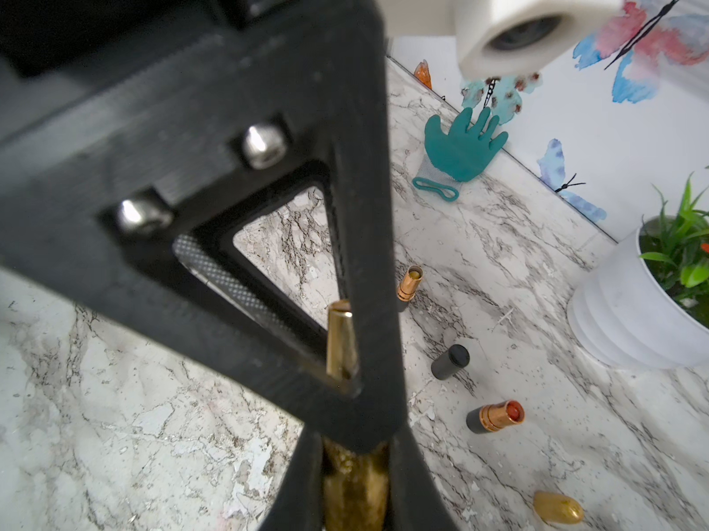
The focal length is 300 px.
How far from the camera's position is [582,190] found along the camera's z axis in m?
0.48

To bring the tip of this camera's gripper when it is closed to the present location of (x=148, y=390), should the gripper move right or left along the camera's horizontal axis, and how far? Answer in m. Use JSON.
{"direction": "left", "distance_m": 0.181}

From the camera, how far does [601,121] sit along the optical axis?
424 mm

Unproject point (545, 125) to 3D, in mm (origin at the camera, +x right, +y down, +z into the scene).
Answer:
(304, -208, 482)

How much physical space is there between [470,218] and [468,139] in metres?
0.15

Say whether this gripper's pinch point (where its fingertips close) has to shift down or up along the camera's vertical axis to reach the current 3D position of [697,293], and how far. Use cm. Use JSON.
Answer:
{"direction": "up", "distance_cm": 2.7}

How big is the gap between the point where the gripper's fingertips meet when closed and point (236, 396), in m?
0.21

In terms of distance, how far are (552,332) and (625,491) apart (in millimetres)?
139

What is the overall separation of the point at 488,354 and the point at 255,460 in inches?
9.69

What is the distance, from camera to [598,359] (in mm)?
332

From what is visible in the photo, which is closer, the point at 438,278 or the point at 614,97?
the point at 438,278

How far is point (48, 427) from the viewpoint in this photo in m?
0.24

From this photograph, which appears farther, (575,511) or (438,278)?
(438,278)

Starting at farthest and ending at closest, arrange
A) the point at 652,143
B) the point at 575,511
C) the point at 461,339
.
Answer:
the point at 652,143
the point at 461,339
the point at 575,511

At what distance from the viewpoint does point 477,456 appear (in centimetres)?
27.1

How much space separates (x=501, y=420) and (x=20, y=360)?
16.29 inches

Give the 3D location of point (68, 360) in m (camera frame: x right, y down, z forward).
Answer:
(-0.258, 0.080, 0.261)

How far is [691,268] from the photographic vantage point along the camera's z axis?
0.753 ft

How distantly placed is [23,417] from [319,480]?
1.036ft

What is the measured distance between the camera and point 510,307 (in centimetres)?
35.5

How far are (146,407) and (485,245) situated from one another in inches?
15.98

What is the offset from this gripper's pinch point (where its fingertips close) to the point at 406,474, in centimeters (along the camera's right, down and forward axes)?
(1.4, -0.4, -2.5)

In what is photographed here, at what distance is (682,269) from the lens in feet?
0.77

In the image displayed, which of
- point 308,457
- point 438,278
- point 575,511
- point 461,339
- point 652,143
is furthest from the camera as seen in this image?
point 652,143

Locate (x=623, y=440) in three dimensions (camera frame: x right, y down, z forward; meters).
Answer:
(0.260, 0.159, 0.296)

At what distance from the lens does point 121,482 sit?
225 mm

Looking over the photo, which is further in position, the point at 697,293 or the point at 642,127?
the point at 642,127
